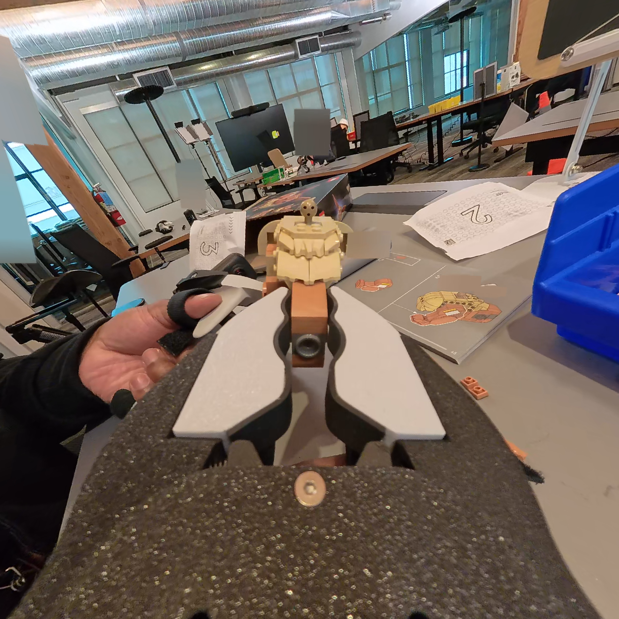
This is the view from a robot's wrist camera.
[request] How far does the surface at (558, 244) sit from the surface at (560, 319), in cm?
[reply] That's roughly 4.8 centimeters.
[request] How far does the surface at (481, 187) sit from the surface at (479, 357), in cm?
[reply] That's roughly 33.2 centimeters.
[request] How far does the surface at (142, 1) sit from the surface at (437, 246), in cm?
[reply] That's roughly 520.2 centimeters.
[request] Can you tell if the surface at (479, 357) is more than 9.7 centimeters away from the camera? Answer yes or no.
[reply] Yes
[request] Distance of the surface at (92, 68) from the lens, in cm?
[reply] The camera is 360.4 centimeters from the surface at (92, 68).
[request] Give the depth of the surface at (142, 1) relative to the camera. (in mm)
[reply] The surface at (142, 1) sits about 3211 millimeters away.
